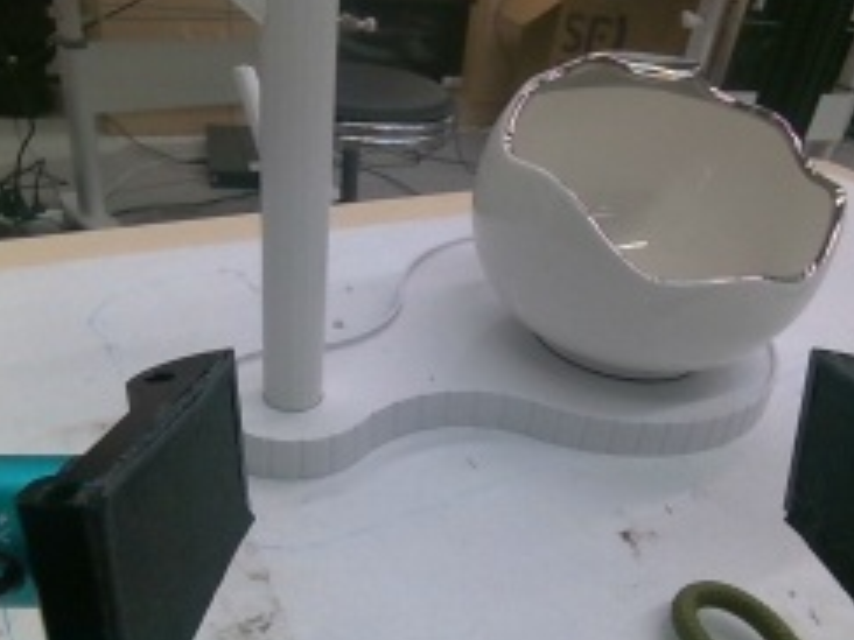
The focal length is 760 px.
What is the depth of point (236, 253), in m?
0.374
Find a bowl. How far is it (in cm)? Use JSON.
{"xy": [659, 208], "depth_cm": 34.1}
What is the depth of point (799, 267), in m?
0.287
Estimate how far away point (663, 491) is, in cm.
26.7
